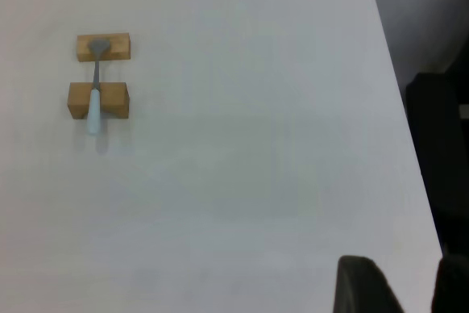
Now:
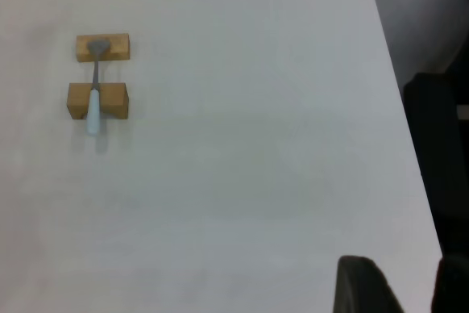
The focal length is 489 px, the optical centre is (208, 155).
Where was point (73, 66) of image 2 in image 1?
[74, 66]
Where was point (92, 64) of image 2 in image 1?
[92, 63]
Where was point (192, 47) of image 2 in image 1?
[193, 47]
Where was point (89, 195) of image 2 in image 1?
[90, 195]
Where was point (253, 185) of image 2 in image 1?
[253, 184]
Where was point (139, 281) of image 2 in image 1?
[139, 281]
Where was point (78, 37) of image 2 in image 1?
[79, 37]
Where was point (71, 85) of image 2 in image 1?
[72, 84]
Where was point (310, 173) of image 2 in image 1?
[311, 173]
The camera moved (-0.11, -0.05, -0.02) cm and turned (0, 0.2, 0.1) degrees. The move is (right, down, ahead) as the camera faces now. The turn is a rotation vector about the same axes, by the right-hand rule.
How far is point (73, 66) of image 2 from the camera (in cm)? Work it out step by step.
In image 1: (74, 66)
Lens distortion: small
With the camera's turn undone = (74, 66) rotated by (0, -0.2, -0.1) degrees = (72, 66)
Parallax in x = 72 - 73 = -1 px, too small to triangulate
Depth by eye ≈ 57.8 cm
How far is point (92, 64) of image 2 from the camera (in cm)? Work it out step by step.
In image 1: (92, 63)
Lens distortion: small
With the camera's turn undone = (92, 63) rotated by (0, -0.2, -0.1) degrees = (90, 63)
Parallax in x = 90 - 92 = -2 px, too small to triangulate
Depth by eye ≈ 58.1 cm
